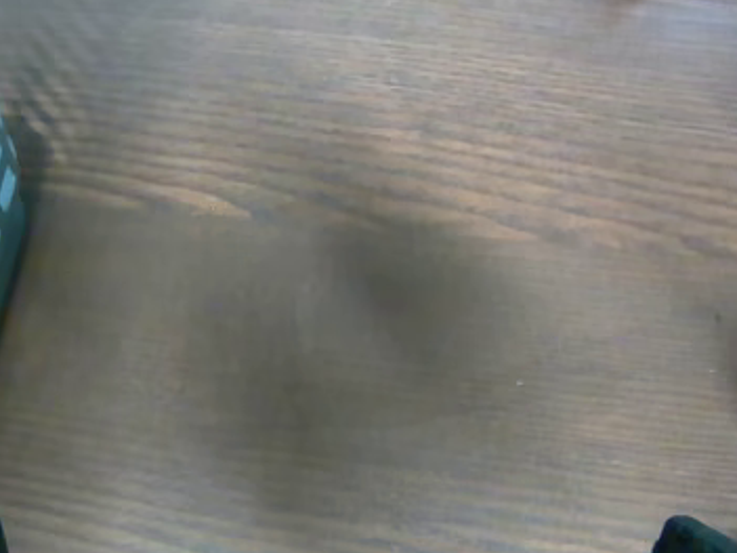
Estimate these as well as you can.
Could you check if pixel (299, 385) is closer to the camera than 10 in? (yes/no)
no

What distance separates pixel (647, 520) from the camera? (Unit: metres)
0.320 m or so.

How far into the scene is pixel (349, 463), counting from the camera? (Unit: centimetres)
32.0 cm, roughly.

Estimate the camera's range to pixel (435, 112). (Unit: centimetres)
Around 41.6 cm.

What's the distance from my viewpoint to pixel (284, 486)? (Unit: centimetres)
Depth: 31.2 cm.

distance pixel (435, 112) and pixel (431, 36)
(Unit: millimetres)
Around 59 mm, point to point.

